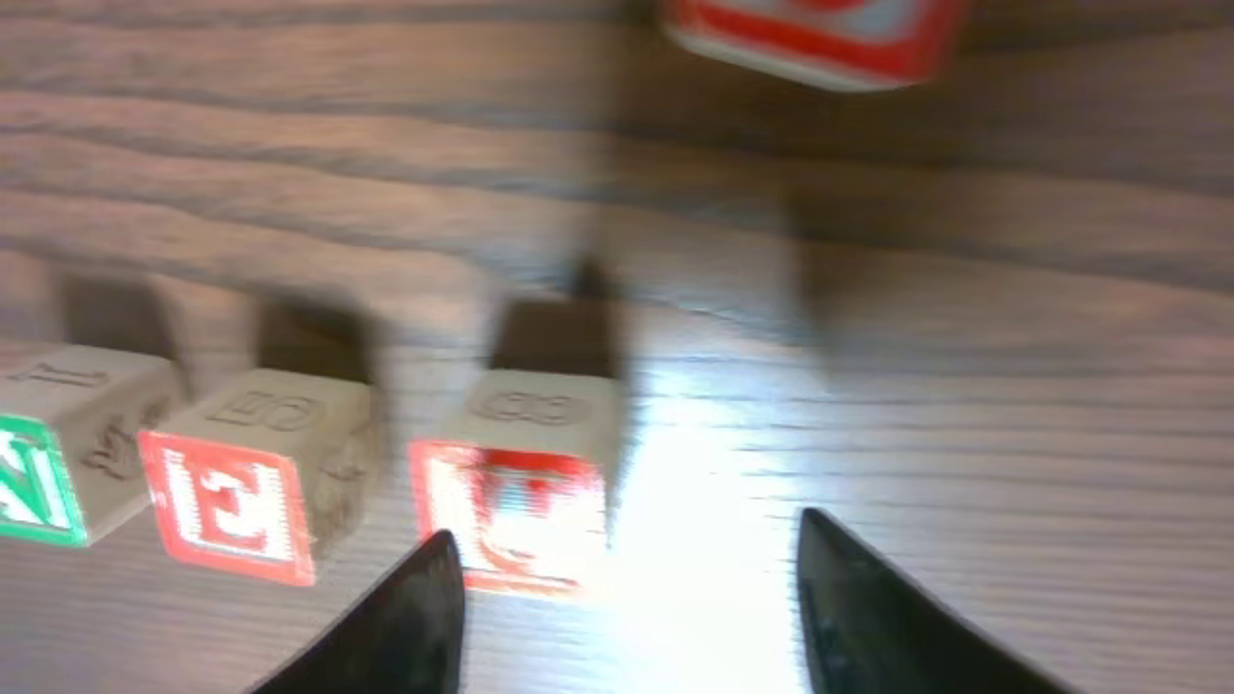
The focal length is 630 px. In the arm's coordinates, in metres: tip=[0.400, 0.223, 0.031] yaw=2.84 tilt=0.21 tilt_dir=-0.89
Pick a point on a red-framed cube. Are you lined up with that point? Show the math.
Red-framed cube: at (515, 461)
Spot straight below the gripper: (643, 455)
Offset right in the picture ~ -0.017 m
Offset up in the picture ~ 0.014 m
Picture right, in the arm's axes = (cos(yaw), sin(yaw)) = (cos(2.84), sin(2.84)) = (-0.955, 0.297)
Picture up, in the arm's axes = (-sin(yaw), cos(yaw)) = (-0.297, -0.955)
Move = offset right * picture right + offset up * picture up = -0.017 * (-0.955, 0.297) + 0.014 * (-0.297, -0.955) = (0.012, -0.018) m
Goal = tip + move = (0.400, 0.223) + (0.012, -0.018) = (0.412, 0.205) m
Distance to move = sqrt(0.012**2 + (-0.018)**2) = 0.022 m
Lined up (within 0.02 m)? 0.022 >= 0.02, so no
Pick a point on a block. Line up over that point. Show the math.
Block: at (83, 394)
Spot straight below the gripper: (643, 455)
Offset right in the picture ~ -0.112 m
Offset up in the picture ~ 0.014 m
Picture right, in the arm's axes = (cos(yaw), sin(yaw)) = (cos(2.84), sin(2.84)) = (-0.955, 0.297)
Picture up, in the arm's axes = (-sin(yaw), cos(yaw)) = (-0.297, -0.955)
Move = offset right * picture right + offset up * picture up = -0.112 * (-0.955, 0.297) + 0.014 * (-0.297, -0.955) = (0.103, -0.047) m
Goal = tip + move = (0.400, 0.223) + (0.103, -0.047) = (0.503, 0.176) m
Distance to move = sqrt(0.103**2 + (-0.047)**2) = 0.113 m
Lined up to begin with (within 0.02 m)? 0.113 >= 0.02, so no
